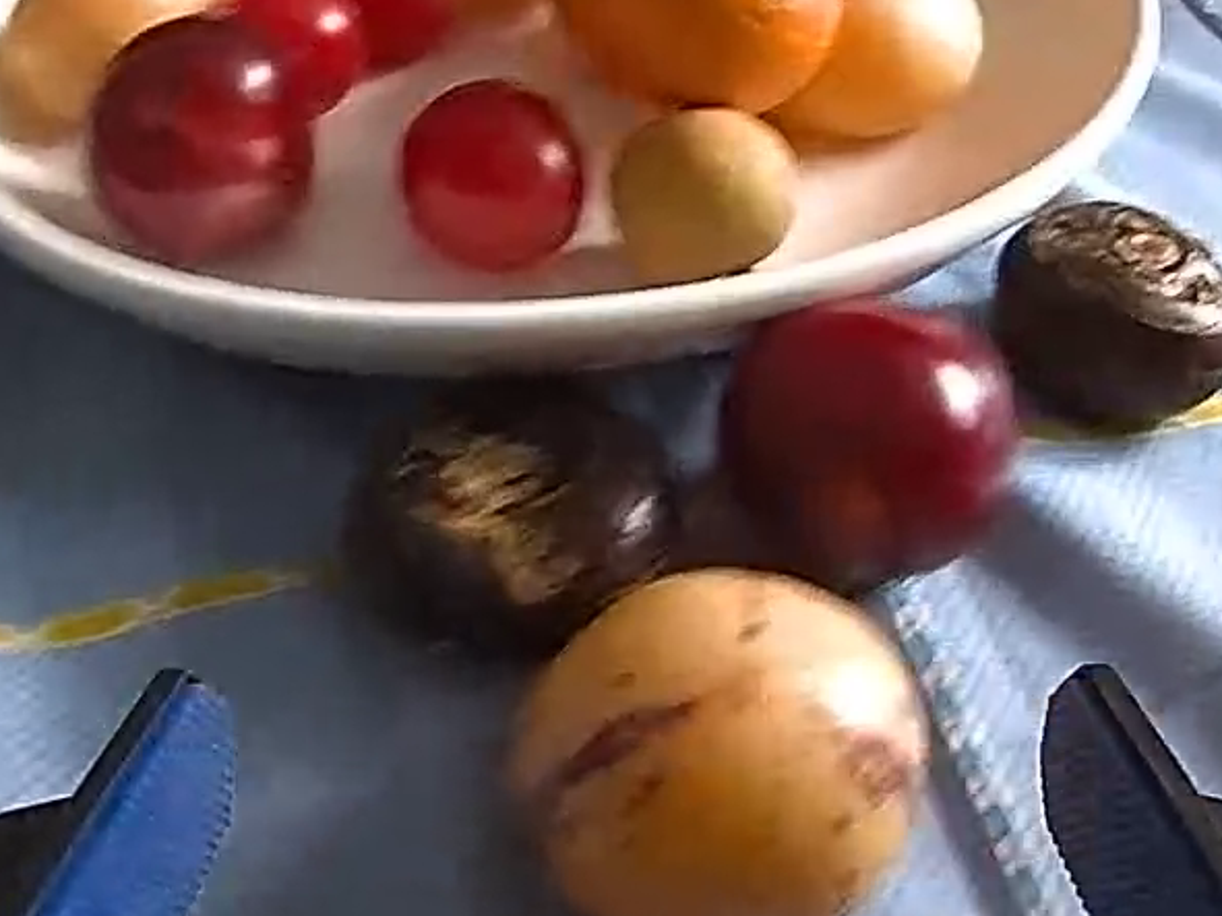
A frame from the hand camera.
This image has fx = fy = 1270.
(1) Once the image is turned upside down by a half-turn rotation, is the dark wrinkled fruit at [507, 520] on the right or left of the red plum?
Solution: Right
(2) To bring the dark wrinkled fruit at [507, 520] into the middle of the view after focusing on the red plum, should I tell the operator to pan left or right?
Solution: Left
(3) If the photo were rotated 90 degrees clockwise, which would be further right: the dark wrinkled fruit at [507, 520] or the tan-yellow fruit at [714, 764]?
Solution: The dark wrinkled fruit
